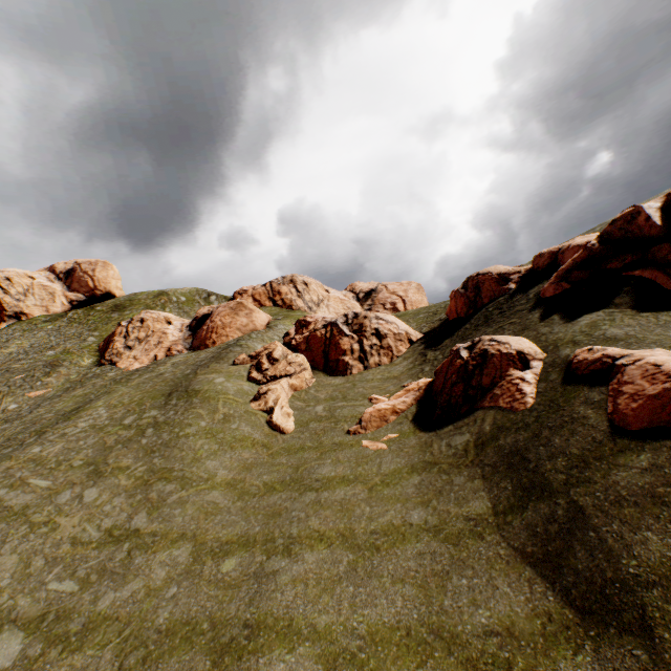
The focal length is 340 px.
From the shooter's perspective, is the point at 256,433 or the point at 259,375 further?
the point at 259,375

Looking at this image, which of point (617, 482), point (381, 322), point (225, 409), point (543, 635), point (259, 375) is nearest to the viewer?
point (543, 635)

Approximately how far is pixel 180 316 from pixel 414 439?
2130 inches

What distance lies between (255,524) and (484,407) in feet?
34.8

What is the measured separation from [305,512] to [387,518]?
10.9 ft

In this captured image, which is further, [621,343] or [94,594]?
[621,343]

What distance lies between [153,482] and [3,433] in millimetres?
19628

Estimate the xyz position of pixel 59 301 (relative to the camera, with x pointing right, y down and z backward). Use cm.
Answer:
(-5267, -650, -6397)

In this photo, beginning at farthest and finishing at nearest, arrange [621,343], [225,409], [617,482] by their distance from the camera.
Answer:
1. [225,409]
2. [621,343]
3. [617,482]

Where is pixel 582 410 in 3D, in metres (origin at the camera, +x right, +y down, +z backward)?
(8.03, 2.44, -10.91)

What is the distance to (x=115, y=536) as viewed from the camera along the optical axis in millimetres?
13938

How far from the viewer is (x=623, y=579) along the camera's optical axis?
21.9ft

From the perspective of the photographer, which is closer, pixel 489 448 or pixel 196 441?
pixel 489 448

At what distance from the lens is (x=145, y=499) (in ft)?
51.4

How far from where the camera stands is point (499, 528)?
368 inches

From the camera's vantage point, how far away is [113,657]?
9.21 meters

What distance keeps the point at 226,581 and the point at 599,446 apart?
11907mm

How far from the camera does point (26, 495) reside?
16.9 m

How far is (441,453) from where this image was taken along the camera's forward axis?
13664 millimetres

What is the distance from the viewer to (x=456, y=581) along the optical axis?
27.8 ft

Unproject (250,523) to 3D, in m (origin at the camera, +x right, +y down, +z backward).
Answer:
(-3.35, 7.38, -13.16)

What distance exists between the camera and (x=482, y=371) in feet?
51.7

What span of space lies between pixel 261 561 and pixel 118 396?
22444 mm
